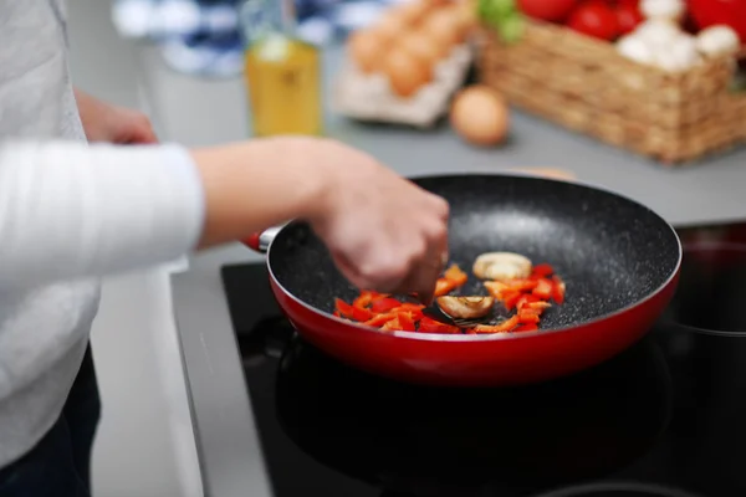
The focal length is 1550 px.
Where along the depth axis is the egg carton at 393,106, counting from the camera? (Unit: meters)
1.424m
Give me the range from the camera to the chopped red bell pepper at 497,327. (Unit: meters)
0.987m
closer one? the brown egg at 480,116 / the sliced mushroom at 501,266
the sliced mushroom
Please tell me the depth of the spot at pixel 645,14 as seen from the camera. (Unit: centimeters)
136.9cm
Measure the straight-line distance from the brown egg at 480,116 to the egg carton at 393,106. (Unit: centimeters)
9.4cm
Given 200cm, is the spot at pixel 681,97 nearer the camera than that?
yes
